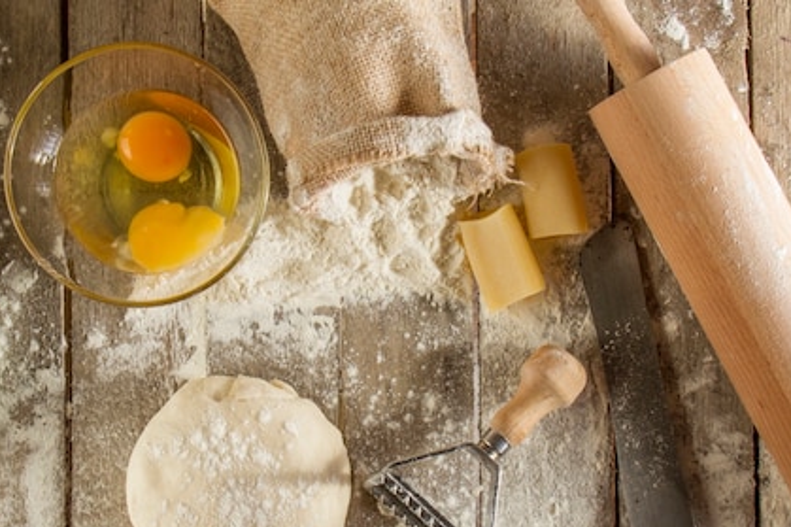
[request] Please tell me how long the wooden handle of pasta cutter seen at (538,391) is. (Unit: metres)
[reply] about 0.05 metres
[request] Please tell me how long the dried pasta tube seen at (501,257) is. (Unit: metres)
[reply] about 0.05 metres
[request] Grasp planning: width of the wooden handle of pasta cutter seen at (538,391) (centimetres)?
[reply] about 3 centimetres
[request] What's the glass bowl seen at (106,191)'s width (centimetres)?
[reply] about 14 centimetres
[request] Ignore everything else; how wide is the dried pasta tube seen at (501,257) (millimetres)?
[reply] about 34 millimetres
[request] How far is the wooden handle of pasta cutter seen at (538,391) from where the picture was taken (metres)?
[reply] about 0.74 metres
